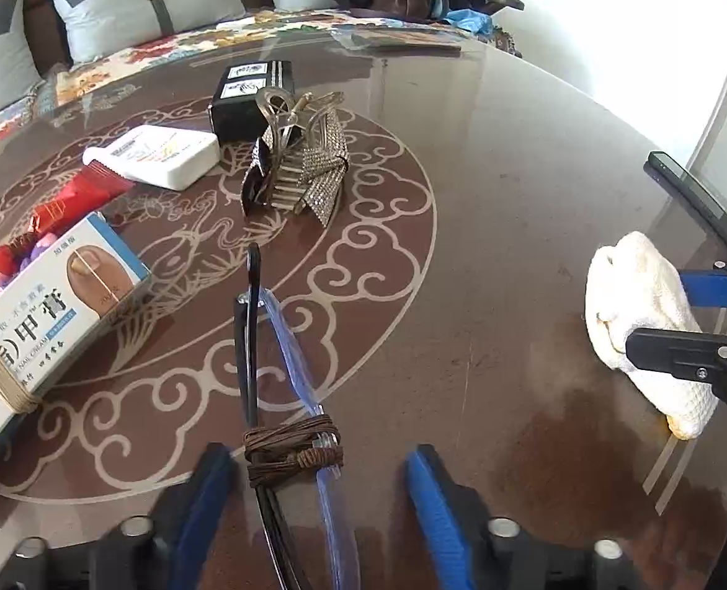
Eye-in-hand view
- If I'm looking through this camera, how far away is the spot at pixel x=633, y=396? In metres, please. Return JSON.
- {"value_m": 0.148}
- Work out how far the spot at pixel x=567, y=260 is from the spot at pixel x=227, y=191. In metres, please. Return JSON.
- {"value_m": 0.198}
- How far into the scene is the spot at pixel x=356, y=424, counting from the camera? In metres, please. Return JSON.
- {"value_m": 0.128}
- Which has the larger depth value, the spot at pixel x=567, y=260 or the spot at pixel x=211, y=429? Return JSON.
- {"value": "spot at pixel x=567, y=260"}
- depth of the spot at pixel x=227, y=191
In metres, please. Return JSON.
- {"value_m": 0.206}
- Compare the depth of the spot at pixel x=62, y=356 and the spot at pixel x=413, y=87; which is closer to the camera? Return JSON.
- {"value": "spot at pixel x=62, y=356"}
